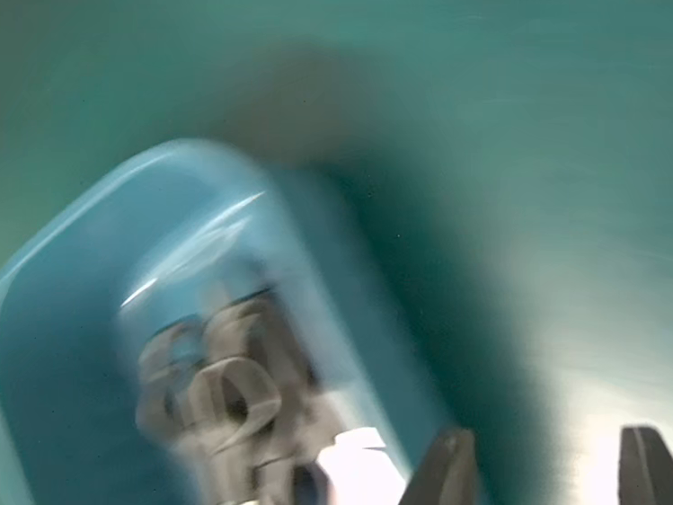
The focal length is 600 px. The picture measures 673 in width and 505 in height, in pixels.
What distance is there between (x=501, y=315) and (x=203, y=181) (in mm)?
154

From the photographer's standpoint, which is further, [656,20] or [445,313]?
[445,313]

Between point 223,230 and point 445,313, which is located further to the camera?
point 223,230

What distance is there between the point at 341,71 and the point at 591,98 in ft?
0.404

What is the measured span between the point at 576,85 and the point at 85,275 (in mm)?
255

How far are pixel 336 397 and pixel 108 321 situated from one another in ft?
0.475

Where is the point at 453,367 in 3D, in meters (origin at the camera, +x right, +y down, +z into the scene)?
(0.055, 0.048, 0.282)

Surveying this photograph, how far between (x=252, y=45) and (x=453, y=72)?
0.111 meters

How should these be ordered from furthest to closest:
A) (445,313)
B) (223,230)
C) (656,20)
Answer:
(223,230) → (445,313) → (656,20)

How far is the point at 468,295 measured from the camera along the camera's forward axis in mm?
275

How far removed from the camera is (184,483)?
0.367 m

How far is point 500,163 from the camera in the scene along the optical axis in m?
0.260

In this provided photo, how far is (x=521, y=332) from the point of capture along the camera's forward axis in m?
0.263

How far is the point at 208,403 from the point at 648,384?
19.8 centimetres

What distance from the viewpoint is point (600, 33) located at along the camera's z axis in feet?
0.760

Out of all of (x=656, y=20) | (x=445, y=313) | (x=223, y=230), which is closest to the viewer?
(x=656, y=20)

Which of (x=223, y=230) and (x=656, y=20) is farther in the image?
(x=223, y=230)

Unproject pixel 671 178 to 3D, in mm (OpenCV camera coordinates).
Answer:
(137, -26, 223)

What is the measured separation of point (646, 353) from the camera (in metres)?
0.237

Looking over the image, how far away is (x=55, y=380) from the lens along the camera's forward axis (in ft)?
1.160

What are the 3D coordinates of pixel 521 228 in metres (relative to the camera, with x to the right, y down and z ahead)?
(0.082, -0.009, 0.258)

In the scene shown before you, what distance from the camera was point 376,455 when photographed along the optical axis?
28.8 cm

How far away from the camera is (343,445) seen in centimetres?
29.4
